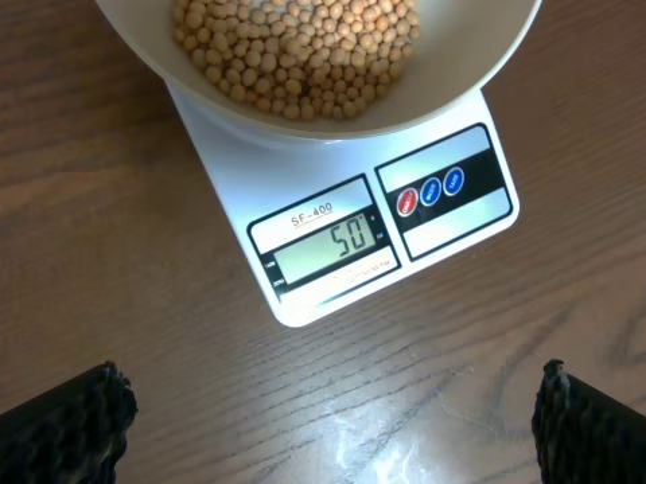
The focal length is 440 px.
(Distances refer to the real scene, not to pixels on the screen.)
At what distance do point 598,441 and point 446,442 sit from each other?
0.204 metres

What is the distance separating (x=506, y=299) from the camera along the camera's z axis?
0.263m

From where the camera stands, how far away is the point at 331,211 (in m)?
0.230

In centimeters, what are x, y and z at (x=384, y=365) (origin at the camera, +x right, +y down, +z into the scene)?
(3.6, 7.2, 25.5)

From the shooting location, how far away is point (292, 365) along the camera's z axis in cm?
24.8

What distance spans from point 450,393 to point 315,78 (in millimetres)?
193

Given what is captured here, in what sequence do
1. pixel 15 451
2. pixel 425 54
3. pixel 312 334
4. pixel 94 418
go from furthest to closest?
pixel 312 334
pixel 425 54
pixel 94 418
pixel 15 451

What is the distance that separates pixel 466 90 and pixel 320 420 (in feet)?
0.629

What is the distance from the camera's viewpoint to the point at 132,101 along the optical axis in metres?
0.237

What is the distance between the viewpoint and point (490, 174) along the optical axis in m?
0.240

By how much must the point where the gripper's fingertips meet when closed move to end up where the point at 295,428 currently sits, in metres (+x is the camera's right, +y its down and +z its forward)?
(-0.018, 0.072, 0.154)

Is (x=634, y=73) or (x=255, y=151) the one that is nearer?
(x=255, y=151)

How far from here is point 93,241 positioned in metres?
0.235

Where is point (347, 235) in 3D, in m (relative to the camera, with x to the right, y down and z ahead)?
(0.013, -0.003, 0.232)

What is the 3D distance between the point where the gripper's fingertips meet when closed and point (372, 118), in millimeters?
130

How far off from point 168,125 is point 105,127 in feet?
0.107

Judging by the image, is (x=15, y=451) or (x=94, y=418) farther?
(x=94, y=418)

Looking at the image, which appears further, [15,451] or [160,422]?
[160,422]

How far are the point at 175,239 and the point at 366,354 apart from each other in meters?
0.125

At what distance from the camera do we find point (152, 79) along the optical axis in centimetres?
23.8

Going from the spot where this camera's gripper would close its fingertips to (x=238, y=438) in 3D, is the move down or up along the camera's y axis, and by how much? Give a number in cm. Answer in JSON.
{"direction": "down", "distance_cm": 7.7}

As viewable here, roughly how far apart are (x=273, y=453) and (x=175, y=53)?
8.33 inches

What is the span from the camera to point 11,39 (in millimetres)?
229

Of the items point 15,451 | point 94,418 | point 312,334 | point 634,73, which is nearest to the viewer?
point 15,451

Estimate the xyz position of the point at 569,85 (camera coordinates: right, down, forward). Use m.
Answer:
(0.154, -0.098, 0.266)

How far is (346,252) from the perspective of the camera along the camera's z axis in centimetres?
23.3

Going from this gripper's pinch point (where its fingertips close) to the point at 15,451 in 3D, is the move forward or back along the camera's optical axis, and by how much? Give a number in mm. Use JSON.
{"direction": "back", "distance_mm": 28}
